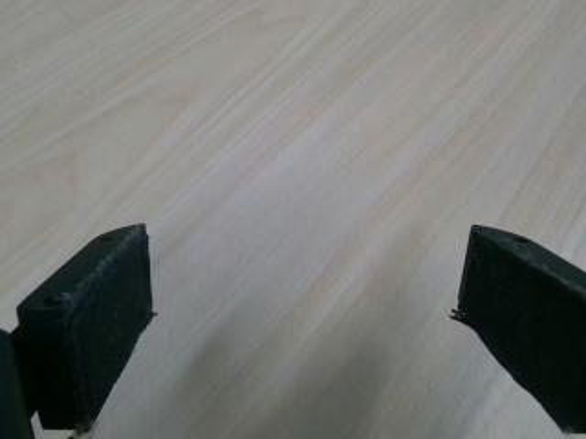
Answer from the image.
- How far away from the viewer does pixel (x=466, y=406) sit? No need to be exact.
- 12 cm
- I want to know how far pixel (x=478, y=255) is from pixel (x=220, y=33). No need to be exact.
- 17 cm
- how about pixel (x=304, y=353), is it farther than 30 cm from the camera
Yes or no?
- No
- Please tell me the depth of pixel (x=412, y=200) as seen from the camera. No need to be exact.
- 16 cm
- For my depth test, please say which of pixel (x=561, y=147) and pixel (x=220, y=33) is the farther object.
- Pixel (x=220, y=33)
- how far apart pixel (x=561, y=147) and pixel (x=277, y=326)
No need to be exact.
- 14 cm
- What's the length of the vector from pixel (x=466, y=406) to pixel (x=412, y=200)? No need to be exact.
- 7 cm
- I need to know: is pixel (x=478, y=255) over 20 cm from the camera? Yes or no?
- No
